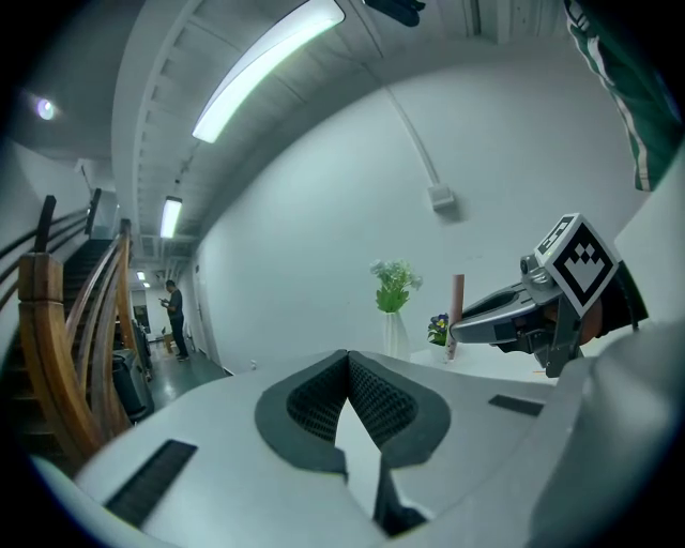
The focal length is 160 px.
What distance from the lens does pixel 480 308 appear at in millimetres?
187

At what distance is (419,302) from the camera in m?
0.63

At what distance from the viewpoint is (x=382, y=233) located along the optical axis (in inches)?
28.00

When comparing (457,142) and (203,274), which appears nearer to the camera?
(457,142)

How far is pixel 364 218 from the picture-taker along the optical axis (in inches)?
29.70

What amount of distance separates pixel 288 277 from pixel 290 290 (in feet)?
0.28

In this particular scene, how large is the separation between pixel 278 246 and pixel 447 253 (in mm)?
1008

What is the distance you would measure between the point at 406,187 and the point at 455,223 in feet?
0.85

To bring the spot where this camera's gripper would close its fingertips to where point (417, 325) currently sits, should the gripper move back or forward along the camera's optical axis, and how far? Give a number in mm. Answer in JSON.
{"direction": "forward", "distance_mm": 526}

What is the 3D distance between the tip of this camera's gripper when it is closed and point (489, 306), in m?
0.21

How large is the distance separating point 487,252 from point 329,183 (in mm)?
841

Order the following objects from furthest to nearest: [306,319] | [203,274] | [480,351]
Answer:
[203,274] > [306,319] > [480,351]

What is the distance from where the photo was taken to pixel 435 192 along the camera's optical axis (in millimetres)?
550

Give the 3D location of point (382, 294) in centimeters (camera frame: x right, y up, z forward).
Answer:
(10.5, -6.7, 44.2)

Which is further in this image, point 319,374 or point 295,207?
point 295,207

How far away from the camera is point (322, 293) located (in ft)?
2.92

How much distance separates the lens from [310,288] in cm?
93.3

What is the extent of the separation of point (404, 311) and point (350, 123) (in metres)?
1.09

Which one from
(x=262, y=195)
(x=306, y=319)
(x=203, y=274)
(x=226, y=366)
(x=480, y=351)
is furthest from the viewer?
(x=203, y=274)

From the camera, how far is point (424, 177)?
604mm

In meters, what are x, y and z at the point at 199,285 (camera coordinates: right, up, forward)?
(-2.602, -0.261, 2.335)

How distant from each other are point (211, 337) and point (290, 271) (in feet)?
7.98

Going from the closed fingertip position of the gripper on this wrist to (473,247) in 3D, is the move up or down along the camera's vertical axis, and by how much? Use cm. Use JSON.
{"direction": "up", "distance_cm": 14.1}

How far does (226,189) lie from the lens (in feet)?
5.44

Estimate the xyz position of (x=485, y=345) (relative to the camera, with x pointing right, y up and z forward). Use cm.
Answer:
(49.8, -26.5, 43.9)

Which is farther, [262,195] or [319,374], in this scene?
[262,195]

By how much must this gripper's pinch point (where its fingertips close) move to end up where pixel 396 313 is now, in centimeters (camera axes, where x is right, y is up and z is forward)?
(13.7, -6.5, 32.5)
